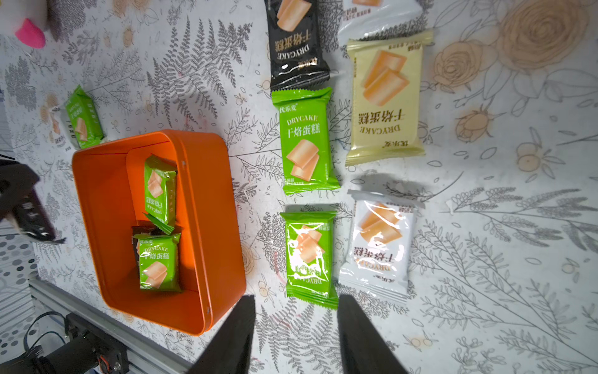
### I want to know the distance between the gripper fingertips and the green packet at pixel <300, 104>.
13.5 cm.

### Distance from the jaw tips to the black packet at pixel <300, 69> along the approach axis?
12.4 cm.

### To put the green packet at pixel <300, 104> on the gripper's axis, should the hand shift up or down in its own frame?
Up.

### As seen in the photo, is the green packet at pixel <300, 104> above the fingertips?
Yes.

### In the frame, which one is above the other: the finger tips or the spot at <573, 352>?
The finger tips.

